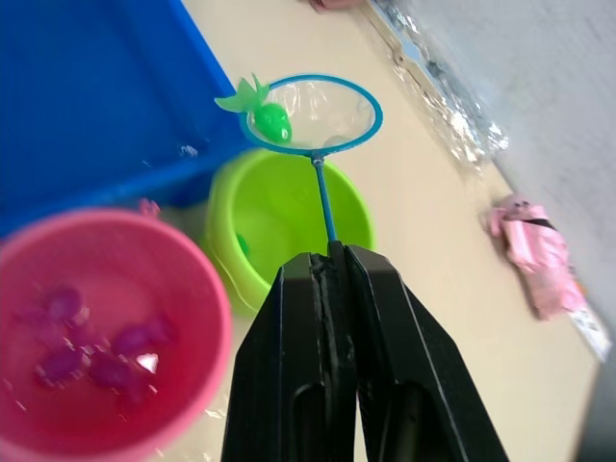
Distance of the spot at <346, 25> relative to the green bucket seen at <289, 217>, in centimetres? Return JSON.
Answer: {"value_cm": 36.5}
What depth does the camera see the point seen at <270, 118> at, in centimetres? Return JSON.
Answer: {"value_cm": 19.5}
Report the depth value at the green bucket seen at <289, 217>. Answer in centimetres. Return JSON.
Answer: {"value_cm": 28.7}
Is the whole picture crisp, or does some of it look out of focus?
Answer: Some of it looks blurry
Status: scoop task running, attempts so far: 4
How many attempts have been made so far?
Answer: 4 attempts
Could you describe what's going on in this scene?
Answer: A black gripper is holding a small blue-rimmed net with a bright green toy resting at its edge. Below and around it are a lime green container, a pink container with purple items inside, and a blue bin, all on a pale surface. Some clear plastic packaging and a crumpled pink item lie off to the right.
